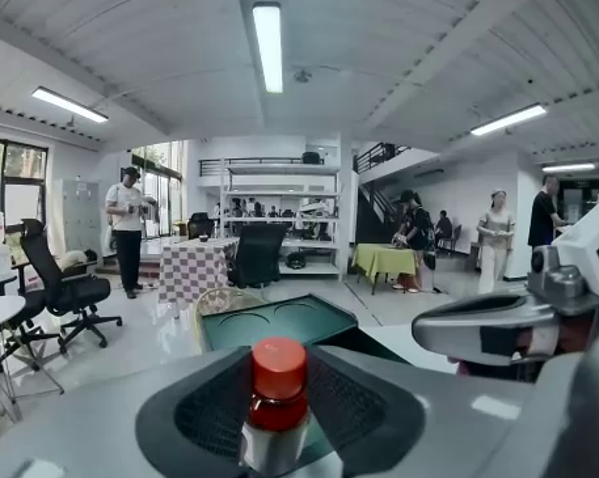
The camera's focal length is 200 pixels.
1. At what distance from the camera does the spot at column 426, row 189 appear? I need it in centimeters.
Approx. 574.6 cm.
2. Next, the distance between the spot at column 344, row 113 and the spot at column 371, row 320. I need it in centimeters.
Approx. 327.3 cm.
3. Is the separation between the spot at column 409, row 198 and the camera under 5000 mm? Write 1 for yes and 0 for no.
1
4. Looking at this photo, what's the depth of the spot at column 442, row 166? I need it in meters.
Approx. 5.027 m.
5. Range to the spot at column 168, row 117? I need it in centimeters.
Approx. 277.2 cm.
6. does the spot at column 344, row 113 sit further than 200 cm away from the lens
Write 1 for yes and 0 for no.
1
